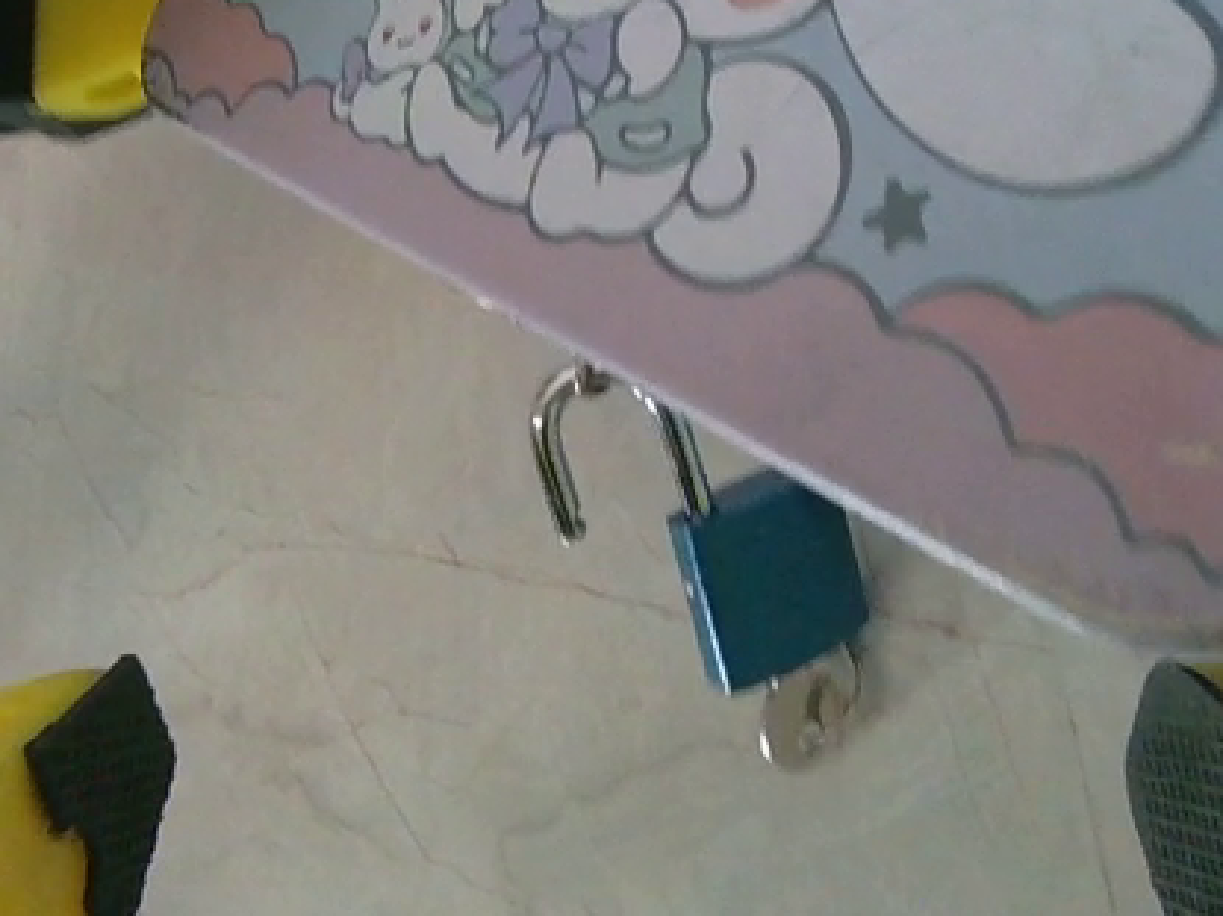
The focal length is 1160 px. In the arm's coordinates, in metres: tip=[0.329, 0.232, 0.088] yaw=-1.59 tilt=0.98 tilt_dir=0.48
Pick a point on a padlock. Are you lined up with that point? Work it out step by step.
Padlock: pixel (764, 549)
Going straight down, the gripper lands at: (985, 723)
Gap right in the picture: about -0.022 m
Gap up in the picture: about 0.023 m
Picture right, in the arm's axes = (cos(yaw), sin(yaw)) = (cos(-1.59), sin(-1.59)) = (-0.019, -1.000)
Picture up, in the arm's axes = (-sin(yaw), cos(yaw)) = (1.000, -0.019)
Move = gap right * picture right + gap up * picture up = -0.022 * (-0.019, -1.000) + 0.023 * (1.000, -0.019) = (0.023, 0.022) m
Target = tip + move = (0.329, 0.232) + (0.023, 0.022) = (0.352, 0.254) m
Length of the move = sqrt(0.023^2 + 0.022^2) = 0.032 m
Lined up (within 0.02 m)? 0.032 >= 0.02, so no
